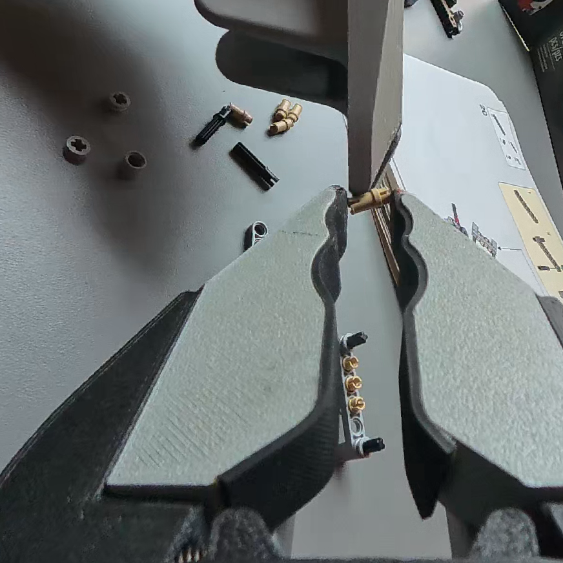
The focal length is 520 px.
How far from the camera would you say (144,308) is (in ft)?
0.619

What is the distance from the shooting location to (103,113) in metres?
0.206

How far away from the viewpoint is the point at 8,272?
0.171m

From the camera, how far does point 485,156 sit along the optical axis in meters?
0.363

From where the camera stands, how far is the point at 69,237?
7.21 inches

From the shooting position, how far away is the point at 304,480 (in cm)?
7.4

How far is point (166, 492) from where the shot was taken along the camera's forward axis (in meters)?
0.069

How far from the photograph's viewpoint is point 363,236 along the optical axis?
0.261 m

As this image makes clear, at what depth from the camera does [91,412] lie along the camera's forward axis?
0.080 m

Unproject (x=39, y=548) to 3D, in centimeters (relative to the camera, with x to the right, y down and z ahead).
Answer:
(-2.5, 2.9, 6.5)
